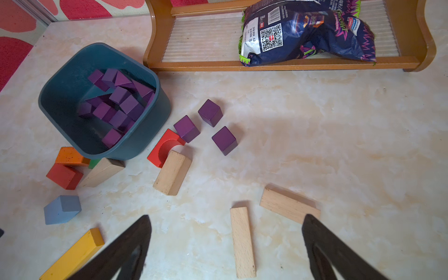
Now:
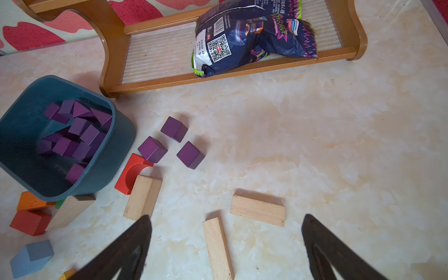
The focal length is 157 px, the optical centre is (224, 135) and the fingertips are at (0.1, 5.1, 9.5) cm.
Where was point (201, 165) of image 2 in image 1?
[232, 153]
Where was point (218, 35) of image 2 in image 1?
[272, 23]
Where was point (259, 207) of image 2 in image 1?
[292, 205]
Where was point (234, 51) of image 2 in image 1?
[286, 42]
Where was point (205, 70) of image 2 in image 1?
[251, 58]
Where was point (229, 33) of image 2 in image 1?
[286, 23]
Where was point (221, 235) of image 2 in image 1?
[248, 226]
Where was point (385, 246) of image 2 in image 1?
[430, 276]
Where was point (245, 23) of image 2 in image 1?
[304, 15]
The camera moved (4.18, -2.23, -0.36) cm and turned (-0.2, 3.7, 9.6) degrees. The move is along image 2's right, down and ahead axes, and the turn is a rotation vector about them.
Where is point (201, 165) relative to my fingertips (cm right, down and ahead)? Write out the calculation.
Match in image 1: (232, 153)
Lens distortion: small
Without the rotation = (232, 153) rotated by (0.2, -3.7, -9.6) degrees = (225, 152)
Disparity in x = 225 - 201 = 24 px
Pixels from centre = 225 - 224 = 1 px
Depth = (focal length · move right - pixels from centre · move ahead) / disparity = (157 · 4.18 - 1 · (-0.36)) / 24 = (656.26 - (-0.36)) / 24 = 656.62 / 24 = 27.4 cm
Right of the camera ≈ -4.1 cm
Down from the camera ≈ 4.9 cm
From the fingertips = (right, down, depth) - fingertips = (-4.1, 4.9, 27.4) - (0.1, 5.1, 9.5) = (-4.2, -0.2, 17.9) cm
If I closed now, would that point be between the fingertips? no
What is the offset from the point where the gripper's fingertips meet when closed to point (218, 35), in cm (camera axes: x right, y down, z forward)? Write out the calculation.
Match in image 1: (272, 23)
Lens distortion: small, but non-square pixels can throw off triangulation
Depth ≈ 25.2 cm
Right of the camera ≈ -1.1 cm
Down from the camera ≈ -15.0 cm
From the fingertips = (right, down, depth) - fingertips = (-1.1, -15.0, 25.2) - (0.1, 5.1, 9.5) = (-1.2, -20.1, 15.7) cm
If I closed now, would that point be between the fingertips? no
